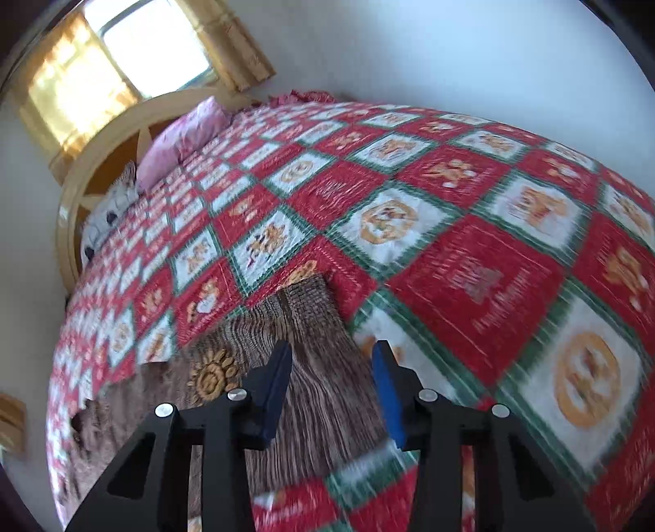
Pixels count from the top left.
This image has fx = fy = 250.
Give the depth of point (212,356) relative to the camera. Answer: 19.5 cm
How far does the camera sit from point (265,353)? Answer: 17.2 cm
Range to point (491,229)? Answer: 15.7 cm
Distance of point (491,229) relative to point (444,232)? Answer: 3.8 cm
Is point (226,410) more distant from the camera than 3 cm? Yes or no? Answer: yes
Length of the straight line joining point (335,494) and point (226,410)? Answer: 8.4 cm
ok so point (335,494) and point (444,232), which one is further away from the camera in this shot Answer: point (444,232)
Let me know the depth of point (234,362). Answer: 18.0 cm
